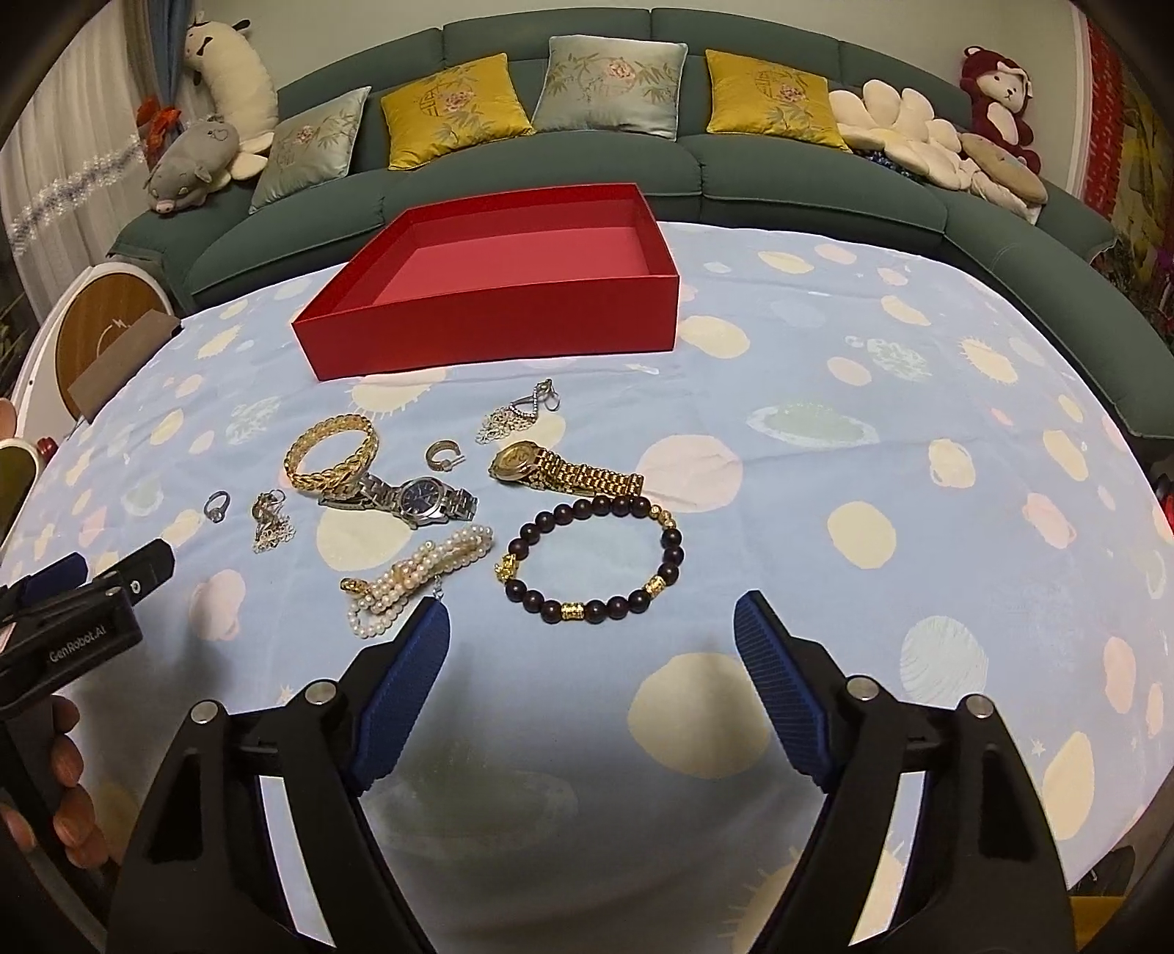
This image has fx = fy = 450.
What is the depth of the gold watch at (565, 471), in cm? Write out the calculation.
Real size ≈ 6.8 cm
Edges: (495, 456), (641, 488)
Size in pixels = √((641 - 495)² + (488 - 456)²) = 149 px
Depth = focal length × real size / size in pixels = 450 × 6.8 / 149 = 20.5 cm
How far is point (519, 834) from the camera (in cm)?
10.6
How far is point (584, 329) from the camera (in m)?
0.25
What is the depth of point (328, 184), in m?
0.94
